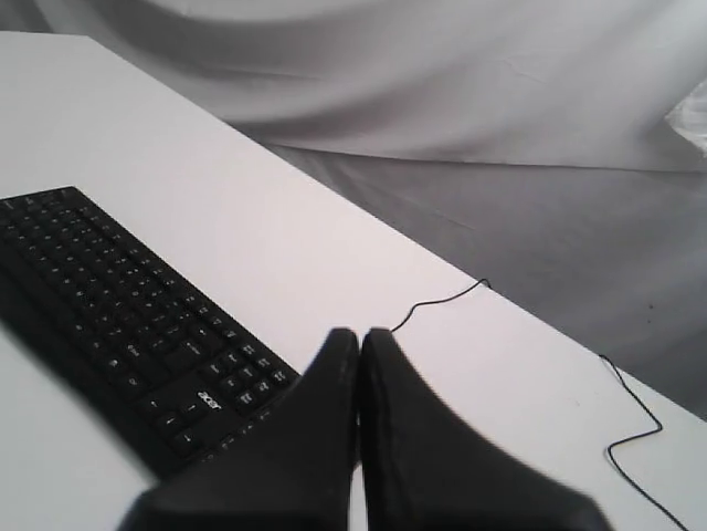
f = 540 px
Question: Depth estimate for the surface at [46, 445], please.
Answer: Depth: 37.2 centimetres.

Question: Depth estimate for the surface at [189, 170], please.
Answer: Depth: 77.7 centimetres.

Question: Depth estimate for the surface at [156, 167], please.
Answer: Depth: 75.3 centimetres.

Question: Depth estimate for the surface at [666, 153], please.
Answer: Depth: 105.1 centimetres.

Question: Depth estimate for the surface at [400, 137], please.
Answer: Depth: 133.4 centimetres.

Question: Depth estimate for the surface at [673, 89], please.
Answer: Depth: 101.5 centimetres.

